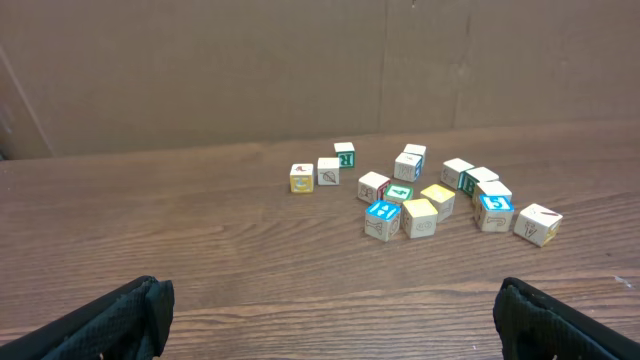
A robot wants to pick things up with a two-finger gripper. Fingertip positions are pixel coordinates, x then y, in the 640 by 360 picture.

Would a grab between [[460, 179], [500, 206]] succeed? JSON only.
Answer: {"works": false, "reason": "too_narrow"}

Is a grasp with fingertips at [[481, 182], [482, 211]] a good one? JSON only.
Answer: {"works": false, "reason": "finger_hits_object"}

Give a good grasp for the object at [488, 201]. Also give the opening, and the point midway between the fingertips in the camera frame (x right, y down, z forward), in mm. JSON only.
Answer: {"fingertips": [[456, 193], [514, 203]], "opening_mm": 68, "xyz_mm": [209, 23, 414]}

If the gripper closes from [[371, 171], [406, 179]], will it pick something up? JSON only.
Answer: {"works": false, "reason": "finger_hits_object"}

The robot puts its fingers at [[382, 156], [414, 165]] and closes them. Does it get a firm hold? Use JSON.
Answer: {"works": false, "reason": "finger_hits_object"}

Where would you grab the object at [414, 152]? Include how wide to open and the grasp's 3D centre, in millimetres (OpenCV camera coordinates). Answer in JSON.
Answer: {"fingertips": [[390, 162], [432, 177]], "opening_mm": 73, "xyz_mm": [134, -18, 489]}

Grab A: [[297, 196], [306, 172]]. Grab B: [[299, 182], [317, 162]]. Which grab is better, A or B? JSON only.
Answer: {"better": "A", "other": "finger_hits_object"}

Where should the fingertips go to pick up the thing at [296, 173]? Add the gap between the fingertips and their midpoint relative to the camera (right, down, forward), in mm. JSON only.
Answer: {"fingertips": [[281, 187], [323, 189]], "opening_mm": 59, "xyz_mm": [-27, 10, 454]}

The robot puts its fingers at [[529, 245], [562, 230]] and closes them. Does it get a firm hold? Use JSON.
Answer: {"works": true}

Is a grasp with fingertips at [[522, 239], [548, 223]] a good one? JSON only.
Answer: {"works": true}

